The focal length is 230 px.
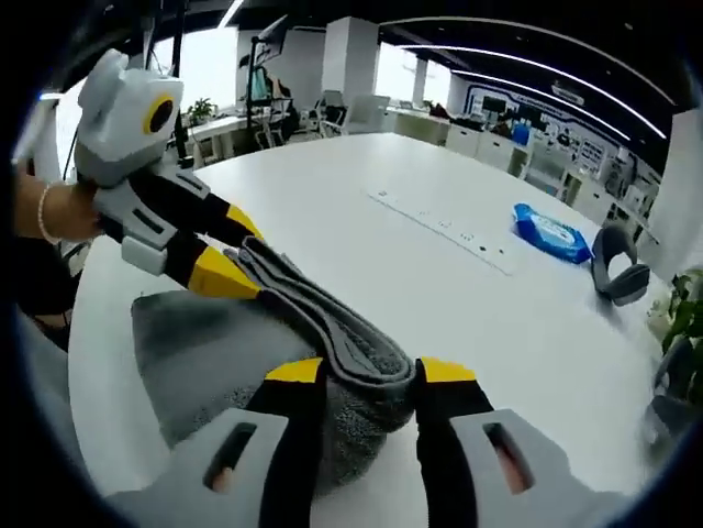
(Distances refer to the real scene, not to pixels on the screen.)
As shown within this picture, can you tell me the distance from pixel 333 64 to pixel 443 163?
13.812ft

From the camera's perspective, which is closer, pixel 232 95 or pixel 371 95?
pixel 371 95

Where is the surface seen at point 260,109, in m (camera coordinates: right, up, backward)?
(-1.072, 1.522, -1.886)

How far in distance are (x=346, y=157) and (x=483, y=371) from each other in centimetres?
57.5

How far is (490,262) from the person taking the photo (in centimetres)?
27.9

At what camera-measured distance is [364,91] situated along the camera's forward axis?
3657 millimetres

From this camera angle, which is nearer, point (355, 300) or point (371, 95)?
point (355, 300)

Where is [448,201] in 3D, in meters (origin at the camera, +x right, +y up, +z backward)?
(0.159, 0.103, -0.411)

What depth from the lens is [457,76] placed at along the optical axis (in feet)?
15.660

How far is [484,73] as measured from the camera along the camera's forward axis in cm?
421.3

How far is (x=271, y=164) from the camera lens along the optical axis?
0.524m

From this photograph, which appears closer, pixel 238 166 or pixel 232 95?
pixel 238 166

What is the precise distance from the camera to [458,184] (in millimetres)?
504

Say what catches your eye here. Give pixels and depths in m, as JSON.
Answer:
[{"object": "table", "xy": [516, 319], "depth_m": 0.205}, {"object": "towel", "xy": [319, 319], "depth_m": 0.139}, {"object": "inset strip", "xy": [445, 229], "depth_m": 0.331}]

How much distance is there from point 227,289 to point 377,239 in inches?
8.00

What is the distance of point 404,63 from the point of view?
4.001m

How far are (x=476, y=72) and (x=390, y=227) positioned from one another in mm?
7247

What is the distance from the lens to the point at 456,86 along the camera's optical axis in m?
4.930
